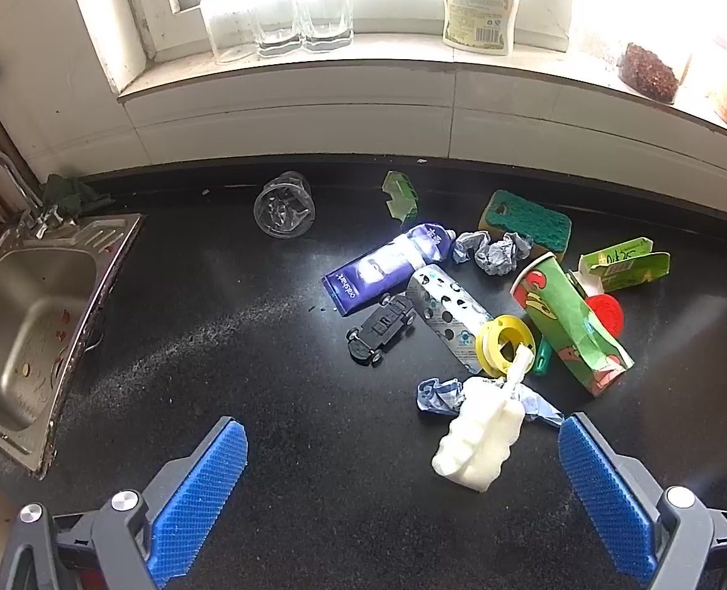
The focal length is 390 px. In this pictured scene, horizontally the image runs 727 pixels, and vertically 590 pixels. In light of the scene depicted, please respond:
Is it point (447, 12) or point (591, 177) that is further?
point (591, 177)

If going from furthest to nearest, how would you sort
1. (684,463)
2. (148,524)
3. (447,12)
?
(447,12), (684,463), (148,524)

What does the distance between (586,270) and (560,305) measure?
9.9 cm

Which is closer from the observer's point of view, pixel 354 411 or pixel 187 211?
pixel 354 411

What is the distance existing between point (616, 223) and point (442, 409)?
0.351 metres

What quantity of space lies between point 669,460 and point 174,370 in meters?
0.511

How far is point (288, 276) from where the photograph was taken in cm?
42.0

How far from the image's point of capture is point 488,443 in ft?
0.894

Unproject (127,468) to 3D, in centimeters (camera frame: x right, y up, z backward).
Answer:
(-24.4, -17.0, -31.1)

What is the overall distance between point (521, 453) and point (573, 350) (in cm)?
10.0

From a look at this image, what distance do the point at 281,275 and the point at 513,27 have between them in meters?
0.399

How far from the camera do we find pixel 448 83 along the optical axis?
0.363 m

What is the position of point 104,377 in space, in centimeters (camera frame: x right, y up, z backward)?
(-30.3, -9.1, -37.0)

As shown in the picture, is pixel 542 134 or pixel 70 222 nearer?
pixel 542 134

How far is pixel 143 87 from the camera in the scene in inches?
16.00

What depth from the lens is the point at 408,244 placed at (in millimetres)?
405

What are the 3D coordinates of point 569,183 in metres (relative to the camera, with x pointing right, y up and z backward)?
(0.250, 0.141, -0.416)

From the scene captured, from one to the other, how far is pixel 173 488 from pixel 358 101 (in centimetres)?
42.0

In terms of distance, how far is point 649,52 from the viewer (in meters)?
0.296

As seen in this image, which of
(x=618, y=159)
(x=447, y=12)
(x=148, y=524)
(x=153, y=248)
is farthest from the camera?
(x=153, y=248)

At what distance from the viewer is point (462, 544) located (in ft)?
0.842

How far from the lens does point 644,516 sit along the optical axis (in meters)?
0.056

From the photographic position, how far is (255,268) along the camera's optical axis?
432 millimetres
